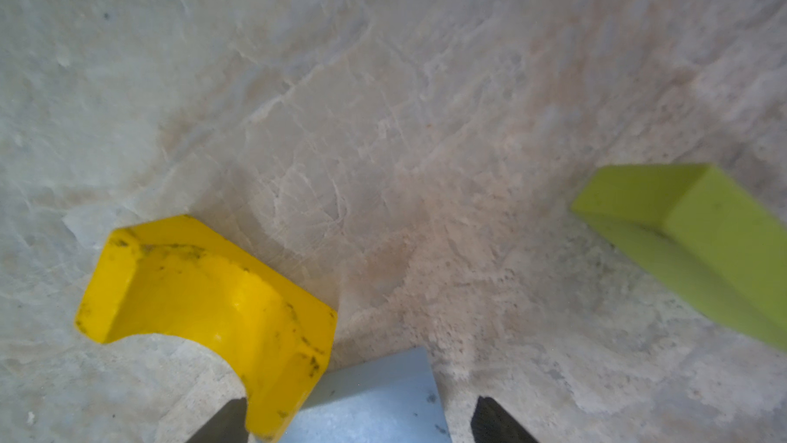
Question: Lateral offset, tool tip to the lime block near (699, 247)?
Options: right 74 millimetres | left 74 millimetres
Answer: right 74 millimetres

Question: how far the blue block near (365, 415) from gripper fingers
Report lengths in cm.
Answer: 0.3 centimetres

